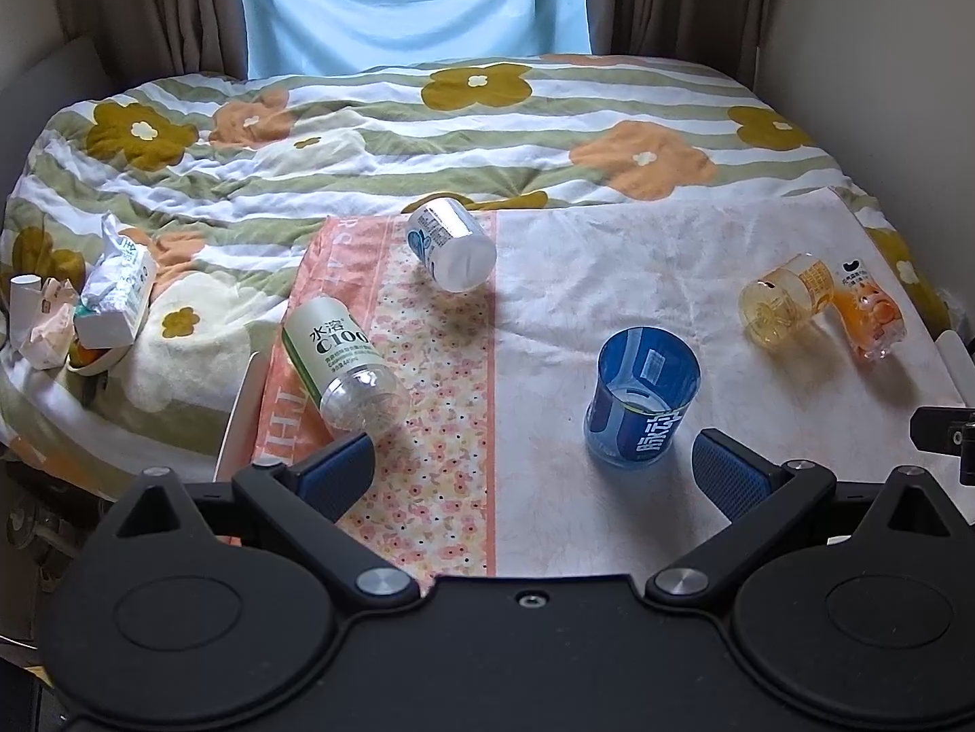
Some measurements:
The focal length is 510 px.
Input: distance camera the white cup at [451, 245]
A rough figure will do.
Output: 42 centimeters
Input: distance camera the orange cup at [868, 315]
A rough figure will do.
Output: 38 centimeters
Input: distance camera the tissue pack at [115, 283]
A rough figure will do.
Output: 57 centimeters
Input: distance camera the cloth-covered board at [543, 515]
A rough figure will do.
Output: 32 centimeters
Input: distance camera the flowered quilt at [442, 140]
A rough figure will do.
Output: 99 centimeters
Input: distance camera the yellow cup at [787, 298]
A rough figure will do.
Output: 38 centimeters
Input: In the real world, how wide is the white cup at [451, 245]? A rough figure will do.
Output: 6 centimeters
